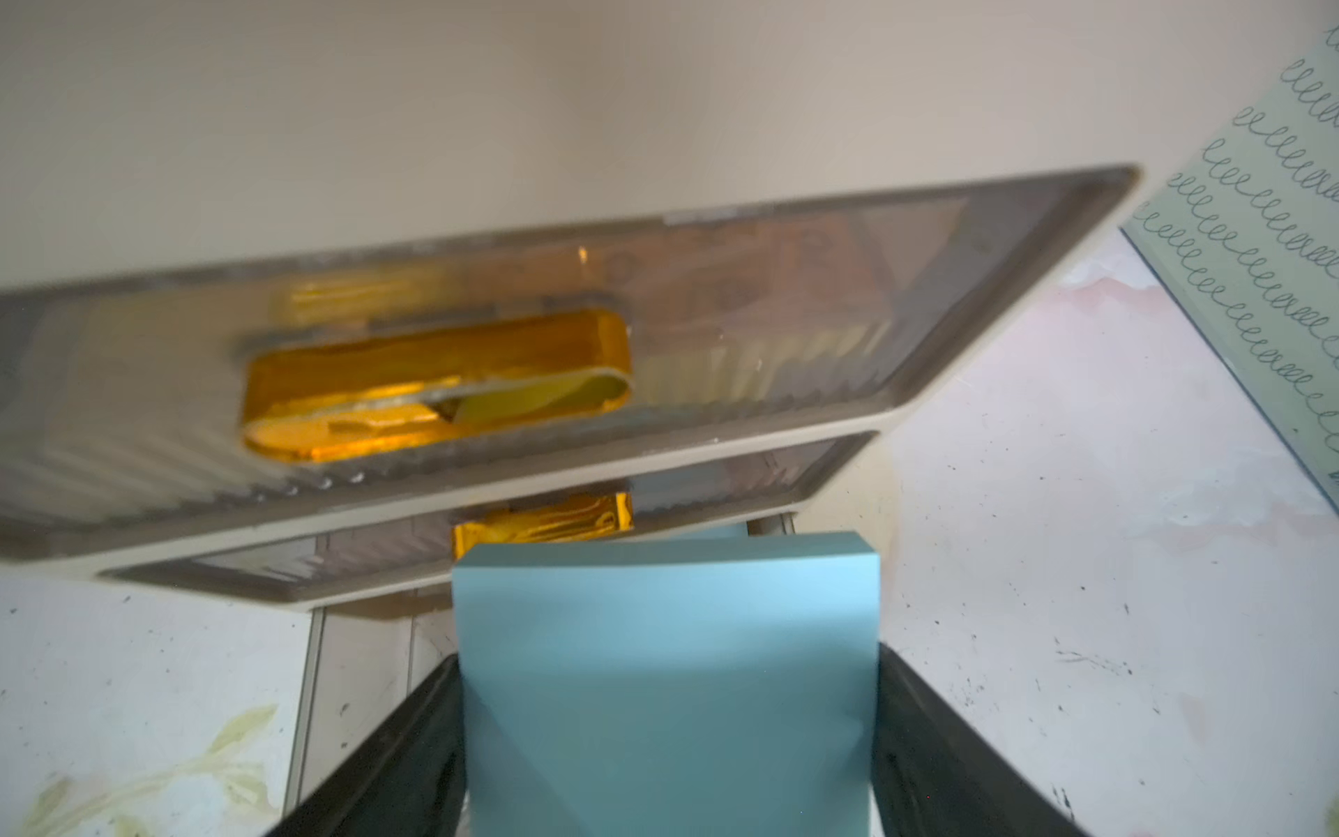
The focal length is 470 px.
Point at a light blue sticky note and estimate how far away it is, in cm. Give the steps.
Pixel: (671, 669)
Edges: (466, 685), (875, 685)
Apparent size = 875 - 466 = 409 px
True size ≈ 7.3 cm
Distance = focal length · true size / apparent size = 470 · 7.3 / 409 = 8.4 cm
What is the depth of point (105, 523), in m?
0.089
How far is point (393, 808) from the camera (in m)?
0.069
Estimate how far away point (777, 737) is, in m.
0.085
